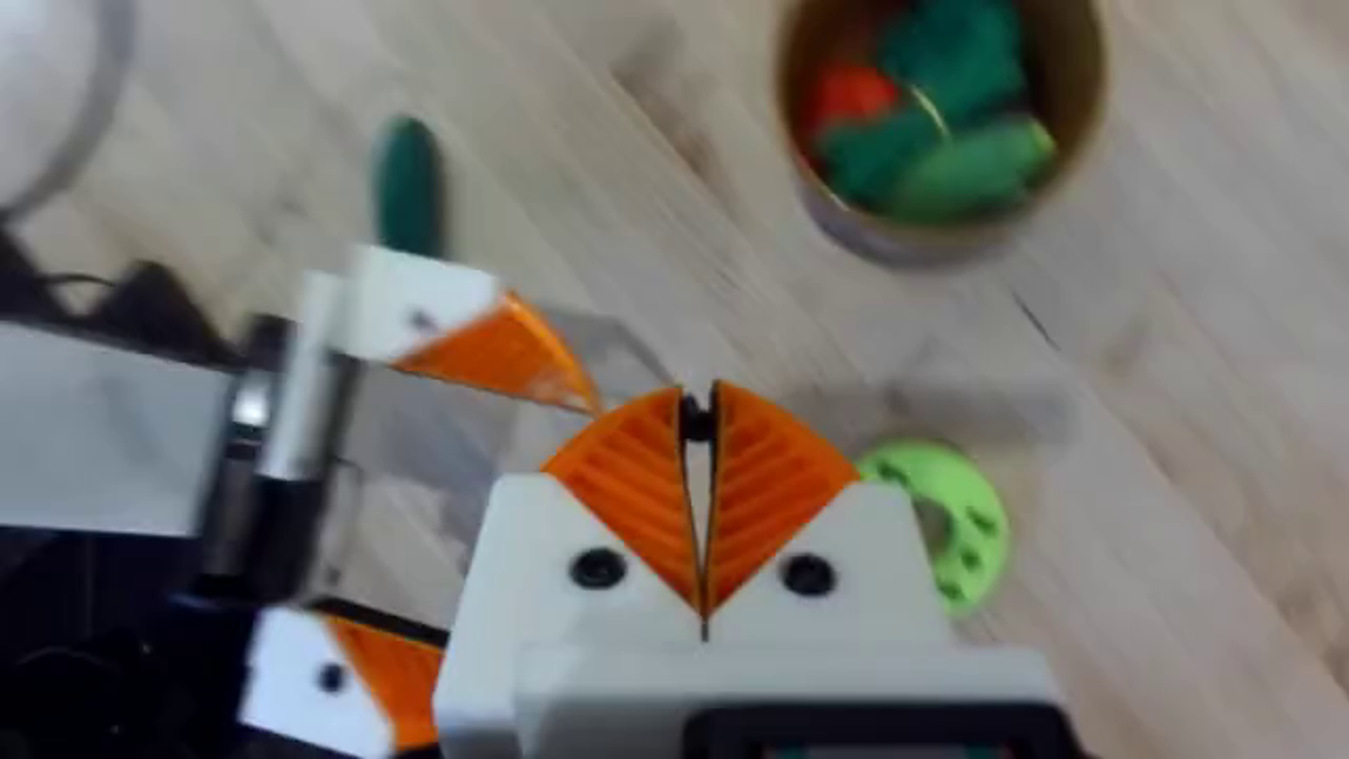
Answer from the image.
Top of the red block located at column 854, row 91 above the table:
3.0 in.
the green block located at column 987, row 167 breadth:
1.3 in.
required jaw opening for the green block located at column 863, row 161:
1.9 in.
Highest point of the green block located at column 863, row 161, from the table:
3.5 in.
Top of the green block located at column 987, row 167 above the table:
4.0 in.
